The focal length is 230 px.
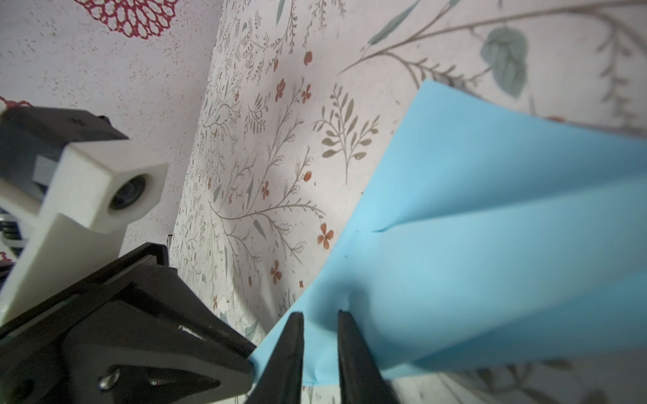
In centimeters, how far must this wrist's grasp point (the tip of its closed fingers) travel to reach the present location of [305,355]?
3.2

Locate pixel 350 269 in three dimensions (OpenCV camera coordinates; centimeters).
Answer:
(1.2, 3.0, 10.0)

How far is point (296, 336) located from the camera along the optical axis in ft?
0.256

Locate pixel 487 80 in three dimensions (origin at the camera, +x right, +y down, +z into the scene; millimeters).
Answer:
(51, -34, 70)

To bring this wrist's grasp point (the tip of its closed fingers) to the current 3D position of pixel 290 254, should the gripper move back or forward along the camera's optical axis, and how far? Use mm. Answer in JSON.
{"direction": "forward", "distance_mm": 47}

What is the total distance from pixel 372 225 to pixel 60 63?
644 mm

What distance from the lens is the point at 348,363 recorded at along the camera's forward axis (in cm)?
6.7

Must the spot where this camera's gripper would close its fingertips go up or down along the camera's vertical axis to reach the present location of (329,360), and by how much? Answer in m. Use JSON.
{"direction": "down", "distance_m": 0.019}

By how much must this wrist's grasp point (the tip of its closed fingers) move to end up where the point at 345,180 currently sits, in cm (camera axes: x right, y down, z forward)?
(1.3, -5.8, 1.8)

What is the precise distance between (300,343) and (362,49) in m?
0.128

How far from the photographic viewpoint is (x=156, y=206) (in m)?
0.574

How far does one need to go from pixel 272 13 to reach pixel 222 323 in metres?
0.261

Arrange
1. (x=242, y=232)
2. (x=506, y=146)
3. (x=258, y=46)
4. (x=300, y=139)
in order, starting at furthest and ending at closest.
(x=258, y=46) → (x=242, y=232) → (x=300, y=139) → (x=506, y=146)

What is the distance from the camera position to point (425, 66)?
3.43 inches

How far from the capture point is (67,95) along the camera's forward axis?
1.422 ft

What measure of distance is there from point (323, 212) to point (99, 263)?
0.126 metres

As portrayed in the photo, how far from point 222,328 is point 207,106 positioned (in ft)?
1.372

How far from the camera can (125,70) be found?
18.29 inches

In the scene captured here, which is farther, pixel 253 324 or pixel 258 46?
pixel 258 46

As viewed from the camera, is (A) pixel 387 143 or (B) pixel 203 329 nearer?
(A) pixel 387 143

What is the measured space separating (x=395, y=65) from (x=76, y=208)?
13.8cm

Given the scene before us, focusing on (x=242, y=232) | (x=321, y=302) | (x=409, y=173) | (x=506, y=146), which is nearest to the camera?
(x=506, y=146)

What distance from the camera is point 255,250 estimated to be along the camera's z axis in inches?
7.14

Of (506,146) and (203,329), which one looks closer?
(506,146)

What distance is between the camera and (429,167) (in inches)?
3.08

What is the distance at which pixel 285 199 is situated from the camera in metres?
0.155

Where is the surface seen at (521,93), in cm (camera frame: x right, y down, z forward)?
(5.6, -2.7, 6.3)
